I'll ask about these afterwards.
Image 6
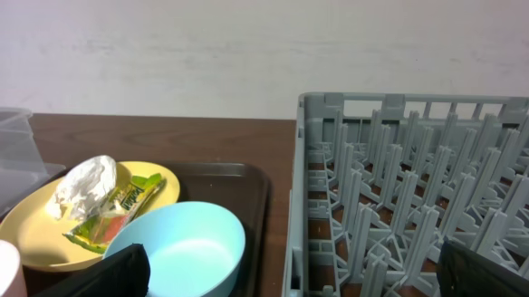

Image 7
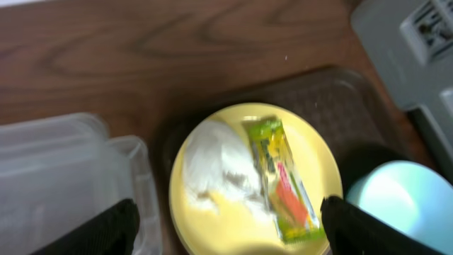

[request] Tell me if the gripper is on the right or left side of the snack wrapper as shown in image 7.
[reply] left
